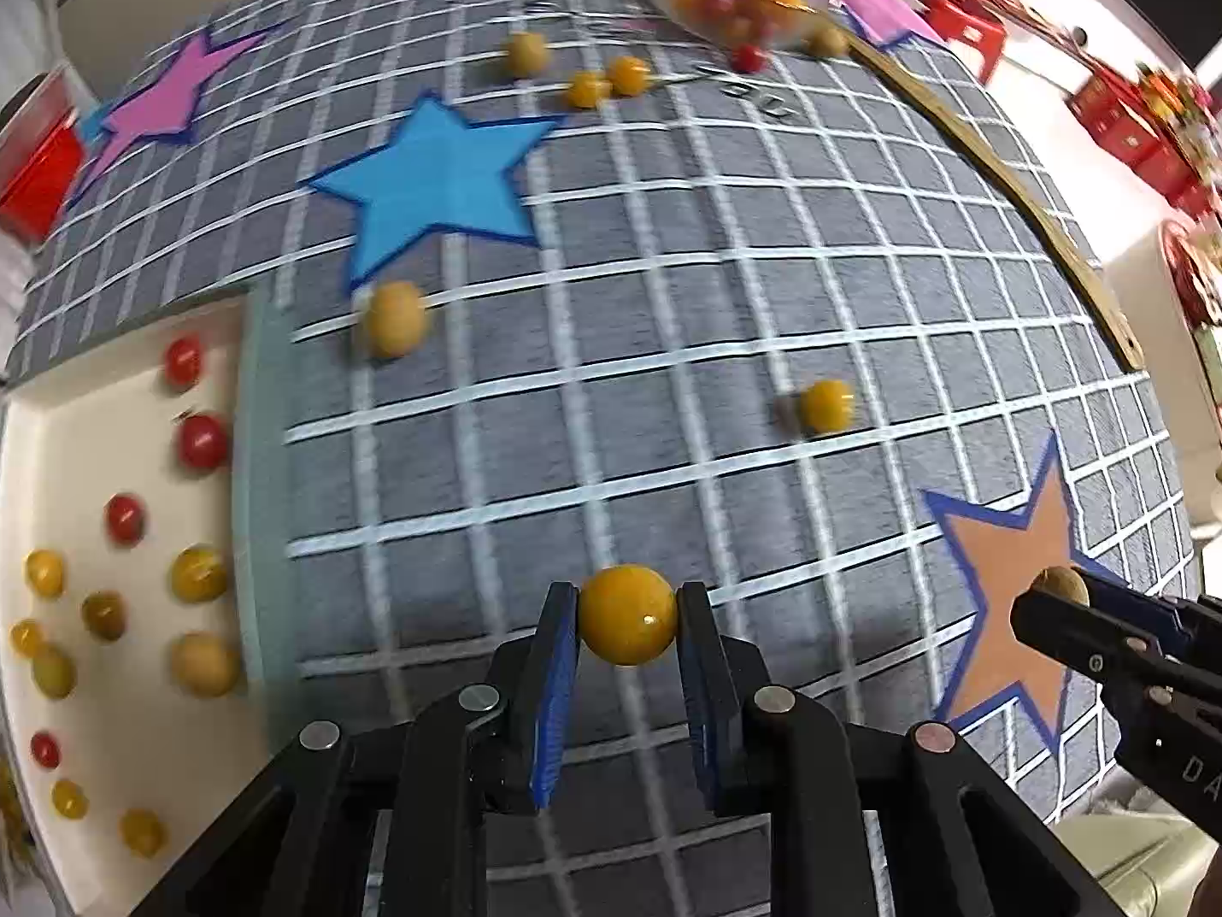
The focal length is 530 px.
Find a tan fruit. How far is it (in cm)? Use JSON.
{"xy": [395, 317], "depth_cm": 16.4}
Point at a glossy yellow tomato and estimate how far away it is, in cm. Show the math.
Pixel: (628, 614)
Opposite edges: (628, 564), (628, 667)
Span in the image = 667 - 564 = 103 px
Physical span ~ 2.3 cm
Distance = focal length * physical span / span in the image = 530 * 2.3 / 103 = 11.8 cm
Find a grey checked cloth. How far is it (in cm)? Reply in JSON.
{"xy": [709, 264], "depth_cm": 20.2}
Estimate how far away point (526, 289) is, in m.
0.192
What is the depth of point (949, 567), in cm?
18.1
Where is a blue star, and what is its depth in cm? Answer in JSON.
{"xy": [444, 179], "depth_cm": 20.3}
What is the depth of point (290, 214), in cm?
19.2
